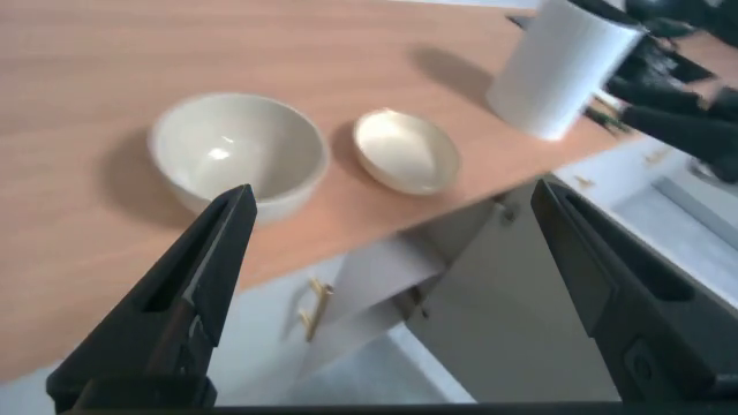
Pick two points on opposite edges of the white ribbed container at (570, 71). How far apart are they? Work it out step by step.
Physical size ~ 12.8 cm
Edges: (524, 37), (595, 90)
Size in pixels = sqrt((595 - 524)**2 + (90 - 37)**2) = 89 px
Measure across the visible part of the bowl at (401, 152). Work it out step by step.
Physical size ~ 13.6 cm
Edges: (354, 140), (458, 167)
Size in pixels = sqrt((458 - 354)**2 + (167 - 140)**2) = 107 px
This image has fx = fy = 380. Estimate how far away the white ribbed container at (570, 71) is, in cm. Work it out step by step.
Depth = focal length * physical size / size in pixels = 380 * 12.8 / 89 = 54.7 cm
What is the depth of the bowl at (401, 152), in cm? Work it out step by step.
Depth = focal length * physical size / size in pixels = 380 * 13.6 / 107 = 48.3 cm
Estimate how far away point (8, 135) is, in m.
0.33
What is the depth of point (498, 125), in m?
0.60
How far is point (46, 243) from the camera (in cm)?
29.3
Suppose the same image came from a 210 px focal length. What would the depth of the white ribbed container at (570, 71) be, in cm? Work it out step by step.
Depth = focal length * physical size / size in pixels = 210 * 12.8 / 89 = 30.2 cm
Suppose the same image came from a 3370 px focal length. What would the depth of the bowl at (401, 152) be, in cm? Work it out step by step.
Depth = focal length * physical size / size in pixels = 3370 * 13.6 / 107 = 428.3 cm
